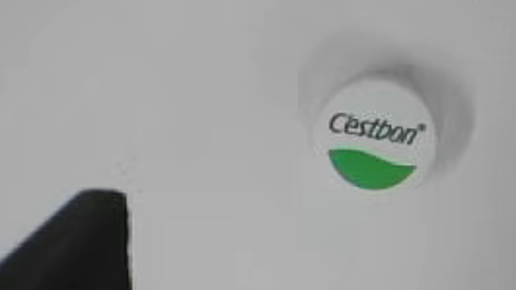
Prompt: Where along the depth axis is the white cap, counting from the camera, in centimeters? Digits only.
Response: 22.0

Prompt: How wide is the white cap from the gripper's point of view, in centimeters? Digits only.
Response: 2.8

